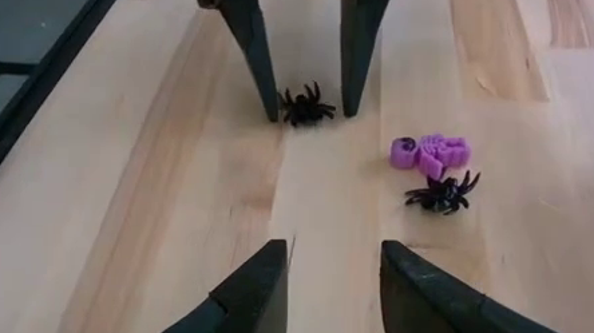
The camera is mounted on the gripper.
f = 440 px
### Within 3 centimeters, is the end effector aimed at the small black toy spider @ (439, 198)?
Nope

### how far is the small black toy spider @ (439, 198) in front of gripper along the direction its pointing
Roughly 7.8 centimeters

